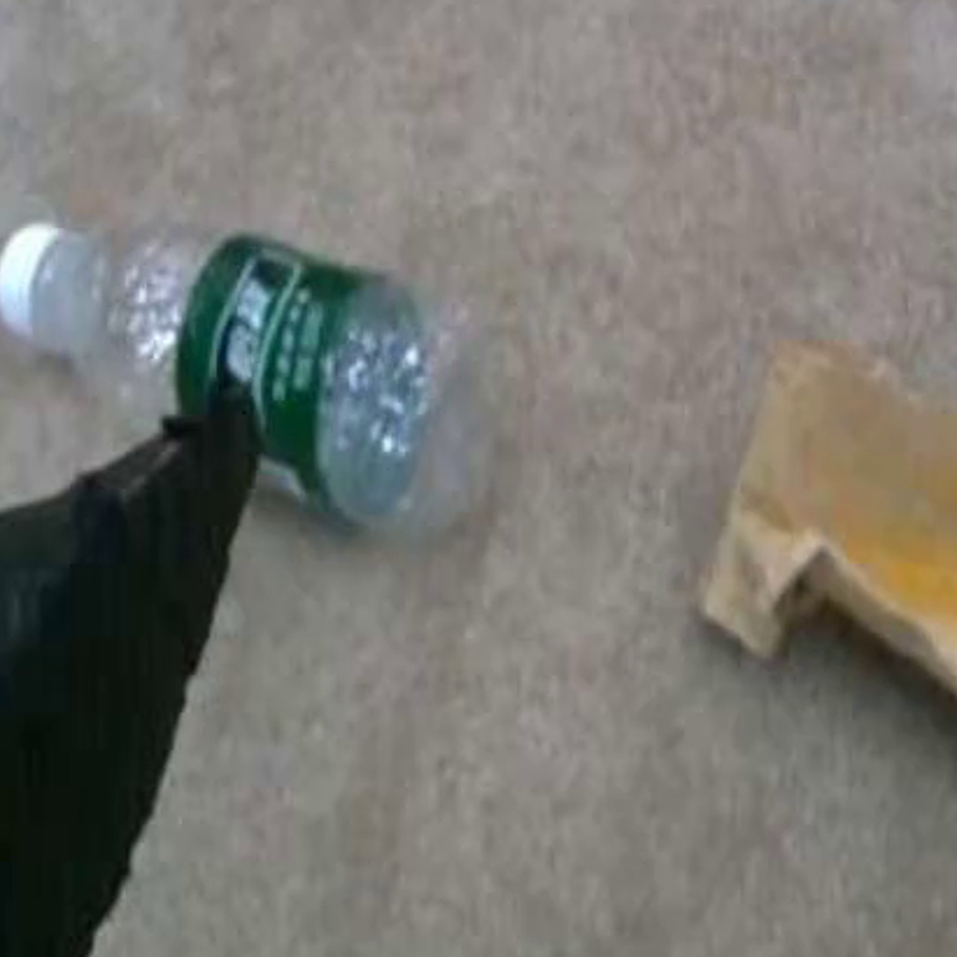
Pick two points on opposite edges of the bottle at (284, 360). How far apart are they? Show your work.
True size ≈ 17.6 cm
Endpoints: (14, 234), (487, 455)
Size in pixels = √((487 − 14)² + (455 − 234)²) = 522 px
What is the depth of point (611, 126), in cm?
48.3
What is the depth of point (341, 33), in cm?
51.2
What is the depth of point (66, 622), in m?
0.087
